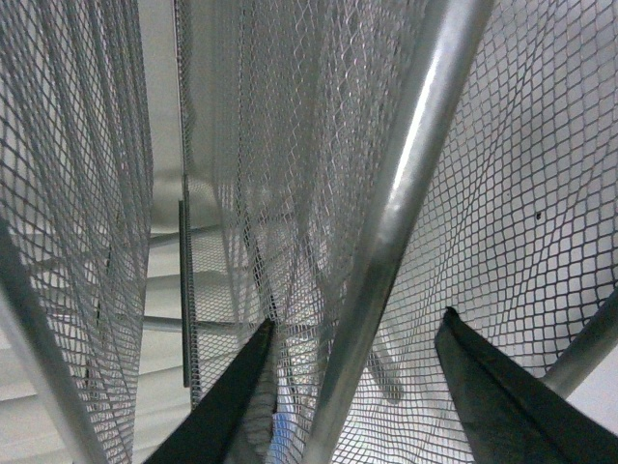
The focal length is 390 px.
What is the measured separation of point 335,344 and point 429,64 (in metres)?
0.06

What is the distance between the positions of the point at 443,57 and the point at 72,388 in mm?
113

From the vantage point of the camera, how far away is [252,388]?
73 mm

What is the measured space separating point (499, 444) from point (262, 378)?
4.9cm

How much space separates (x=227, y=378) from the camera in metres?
0.07

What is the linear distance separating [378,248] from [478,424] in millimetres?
45

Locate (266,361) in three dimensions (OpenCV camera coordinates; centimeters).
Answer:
(-0.9, 2.6, 8.1)

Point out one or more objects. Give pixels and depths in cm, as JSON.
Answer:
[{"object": "rack", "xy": [415, 145], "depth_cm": 6.7}]

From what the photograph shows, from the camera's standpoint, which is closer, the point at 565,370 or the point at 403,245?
the point at 403,245

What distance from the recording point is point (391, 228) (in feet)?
0.23

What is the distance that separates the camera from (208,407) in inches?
2.71

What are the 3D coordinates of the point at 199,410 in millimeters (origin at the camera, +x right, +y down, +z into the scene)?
(-20, 31, 68)

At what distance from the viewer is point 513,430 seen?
0.07 meters

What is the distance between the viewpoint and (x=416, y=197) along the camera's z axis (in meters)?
0.07

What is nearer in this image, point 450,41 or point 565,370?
point 450,41

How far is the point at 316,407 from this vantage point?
0.10m

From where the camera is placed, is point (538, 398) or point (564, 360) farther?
point (564, 360)

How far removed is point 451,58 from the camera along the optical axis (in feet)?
0.20
